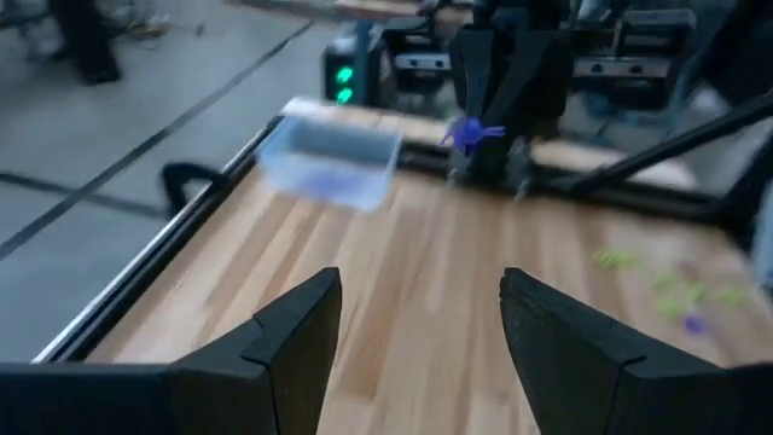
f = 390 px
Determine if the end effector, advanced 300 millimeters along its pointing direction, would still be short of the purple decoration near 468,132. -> no
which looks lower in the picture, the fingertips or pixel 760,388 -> pixel 760,388
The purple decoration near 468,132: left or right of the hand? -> right
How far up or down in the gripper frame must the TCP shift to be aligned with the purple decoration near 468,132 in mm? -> up 27 millimeters
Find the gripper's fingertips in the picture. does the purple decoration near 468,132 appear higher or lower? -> higher
